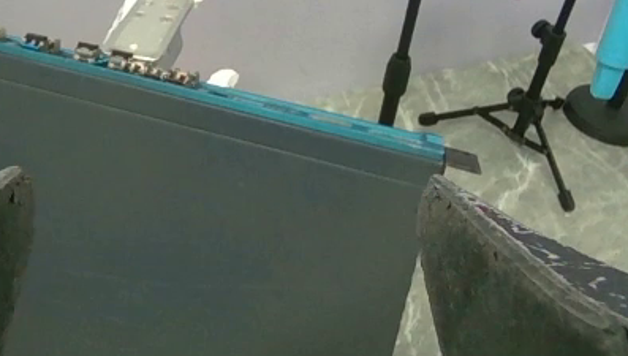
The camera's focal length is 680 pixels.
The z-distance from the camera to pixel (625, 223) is 76 centimeters.
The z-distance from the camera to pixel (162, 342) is 43 centimeters.
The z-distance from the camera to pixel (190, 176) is 39 centimeters.
